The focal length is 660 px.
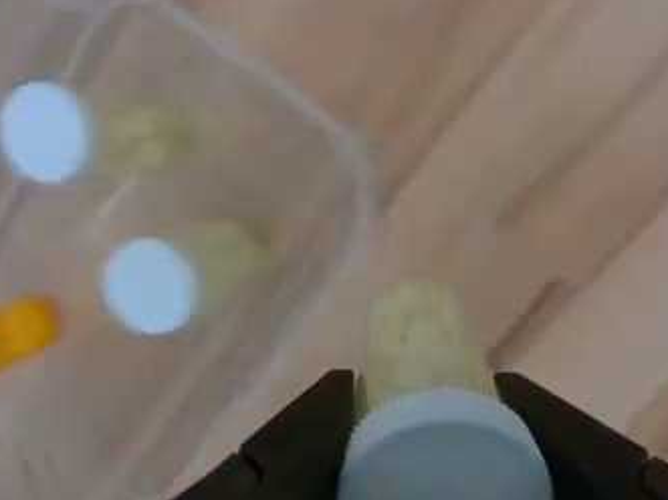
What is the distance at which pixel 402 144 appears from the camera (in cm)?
22.3

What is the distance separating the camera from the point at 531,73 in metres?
0.210

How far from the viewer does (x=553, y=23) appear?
0.206m

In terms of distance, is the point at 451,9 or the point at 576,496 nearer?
the point at 576,496

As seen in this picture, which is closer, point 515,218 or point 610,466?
point 610,466

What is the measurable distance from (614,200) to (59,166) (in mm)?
168

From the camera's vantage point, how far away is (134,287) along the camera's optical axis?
0.596 feet

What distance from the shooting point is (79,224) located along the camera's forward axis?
25.5 centimetres

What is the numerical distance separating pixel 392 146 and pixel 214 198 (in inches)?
2.65

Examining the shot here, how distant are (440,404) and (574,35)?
0.552ft

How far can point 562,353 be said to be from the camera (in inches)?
8.77

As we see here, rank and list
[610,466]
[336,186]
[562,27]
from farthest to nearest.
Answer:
1. [336,186]
2. [562,27]
3. [610,466]

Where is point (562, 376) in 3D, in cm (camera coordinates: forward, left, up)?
(22.4, -8.1, -4.5)

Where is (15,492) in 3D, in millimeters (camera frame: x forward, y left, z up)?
(285, 139, -106)

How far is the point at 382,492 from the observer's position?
0.247 ft

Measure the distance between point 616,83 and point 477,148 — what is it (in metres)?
0.047

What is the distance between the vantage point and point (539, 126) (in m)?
0.212

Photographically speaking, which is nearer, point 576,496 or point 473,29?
point 576,496

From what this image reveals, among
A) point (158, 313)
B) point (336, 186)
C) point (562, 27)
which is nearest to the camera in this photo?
point (158, 313)

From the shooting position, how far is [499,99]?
213 mm

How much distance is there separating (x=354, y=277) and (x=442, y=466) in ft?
0.527

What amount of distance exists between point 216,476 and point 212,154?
7.16 inches

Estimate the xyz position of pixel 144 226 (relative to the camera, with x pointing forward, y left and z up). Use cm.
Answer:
(24.9, 7.0, 0.8)
